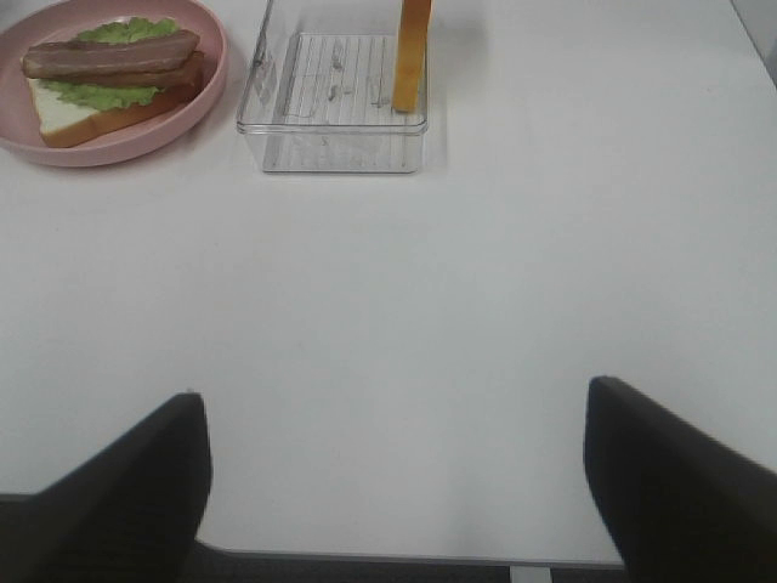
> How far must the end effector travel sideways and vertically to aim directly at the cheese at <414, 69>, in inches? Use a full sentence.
Along its own axes, the gripper should go toward the cheese at <414, 69> by 1.0 inches to the right and 2.0 inches up.
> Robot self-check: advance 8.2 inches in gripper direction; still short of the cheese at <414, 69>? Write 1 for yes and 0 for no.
1
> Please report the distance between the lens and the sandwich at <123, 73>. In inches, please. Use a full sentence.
The range from the camera to the sandwich at <123, 73> is 18.1 inches.
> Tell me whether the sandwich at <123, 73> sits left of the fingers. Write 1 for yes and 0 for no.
1
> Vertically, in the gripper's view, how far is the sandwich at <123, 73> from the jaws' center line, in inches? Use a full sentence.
According to the wrist camera, the sandwich at <123, 73> sits relative to the claw's center line at 1.8 inches up.
